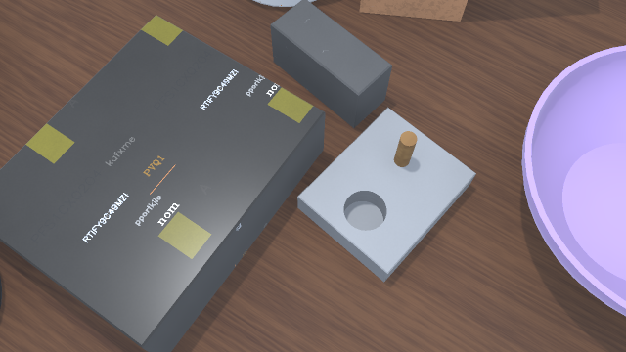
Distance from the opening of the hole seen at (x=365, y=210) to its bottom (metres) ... 0.013 m
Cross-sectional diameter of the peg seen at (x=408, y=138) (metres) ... 0.008 m
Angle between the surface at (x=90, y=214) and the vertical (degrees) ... 90°
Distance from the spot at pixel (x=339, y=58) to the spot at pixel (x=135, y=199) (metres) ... 0.119 m
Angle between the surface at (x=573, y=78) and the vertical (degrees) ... 15°
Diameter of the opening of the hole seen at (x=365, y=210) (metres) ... 0.020 m
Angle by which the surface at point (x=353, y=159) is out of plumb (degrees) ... 90°
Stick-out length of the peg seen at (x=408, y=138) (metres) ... 0.022 m
